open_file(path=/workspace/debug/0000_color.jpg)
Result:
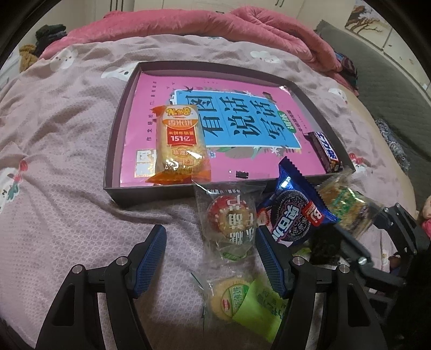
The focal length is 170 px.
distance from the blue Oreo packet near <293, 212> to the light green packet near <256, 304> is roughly 0.073 m
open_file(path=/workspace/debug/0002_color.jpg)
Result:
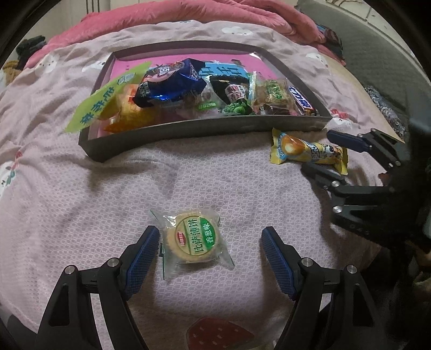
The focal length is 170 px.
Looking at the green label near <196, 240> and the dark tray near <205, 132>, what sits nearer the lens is the green label.
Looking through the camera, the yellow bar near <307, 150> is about 0.155 m away.
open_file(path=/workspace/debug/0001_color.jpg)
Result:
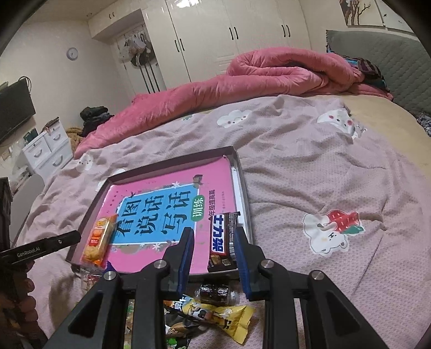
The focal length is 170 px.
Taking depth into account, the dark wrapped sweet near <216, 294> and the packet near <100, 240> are 0.200 m apart.
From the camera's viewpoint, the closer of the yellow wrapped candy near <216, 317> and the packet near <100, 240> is the yellow wrapped candy.
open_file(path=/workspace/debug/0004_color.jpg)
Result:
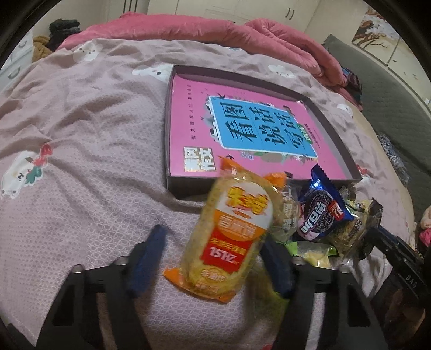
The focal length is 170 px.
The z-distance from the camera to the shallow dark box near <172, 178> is 0.116 m.
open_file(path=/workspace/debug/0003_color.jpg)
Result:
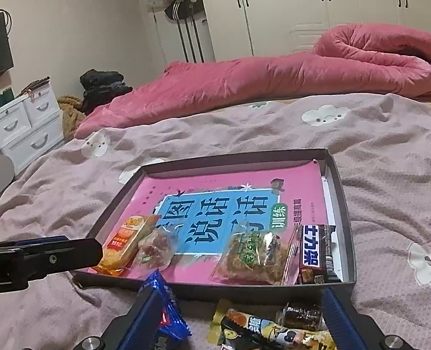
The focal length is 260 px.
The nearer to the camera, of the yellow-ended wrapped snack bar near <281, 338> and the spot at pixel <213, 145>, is the yellow-ended wrapped snack bar near <281, 338>.
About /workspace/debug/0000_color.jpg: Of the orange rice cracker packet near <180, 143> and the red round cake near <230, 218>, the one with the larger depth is the orange rice cracker packet.
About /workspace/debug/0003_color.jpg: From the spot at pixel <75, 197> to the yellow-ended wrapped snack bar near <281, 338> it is 0.443 m.
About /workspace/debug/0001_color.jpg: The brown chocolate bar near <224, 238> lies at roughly 0.173 m from the camera.
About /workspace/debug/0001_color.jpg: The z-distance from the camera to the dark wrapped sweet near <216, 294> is 0.130 m.
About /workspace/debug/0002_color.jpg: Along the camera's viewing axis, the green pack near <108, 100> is 0.102 m out.
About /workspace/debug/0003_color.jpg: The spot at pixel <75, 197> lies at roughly 0.448 m from the camera.
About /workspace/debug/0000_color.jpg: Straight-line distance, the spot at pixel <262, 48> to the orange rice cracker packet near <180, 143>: 0.486 m.
